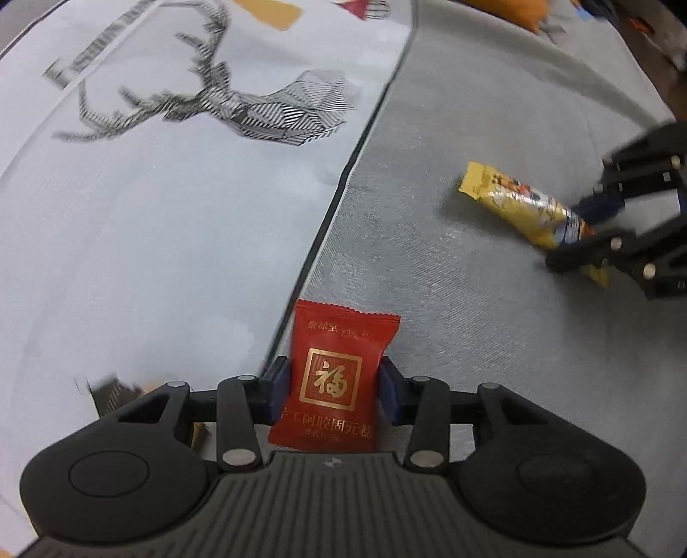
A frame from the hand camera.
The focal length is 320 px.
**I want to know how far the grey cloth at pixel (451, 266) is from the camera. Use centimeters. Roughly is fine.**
17 centimeters

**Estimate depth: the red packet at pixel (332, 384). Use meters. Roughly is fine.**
0.14 meters

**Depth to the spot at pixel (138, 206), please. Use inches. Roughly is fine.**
7 inches

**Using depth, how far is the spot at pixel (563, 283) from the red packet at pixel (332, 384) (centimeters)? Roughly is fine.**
14 centimeters

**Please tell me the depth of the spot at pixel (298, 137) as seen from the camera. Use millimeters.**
216 millimeters

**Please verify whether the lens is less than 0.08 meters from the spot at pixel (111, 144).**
no

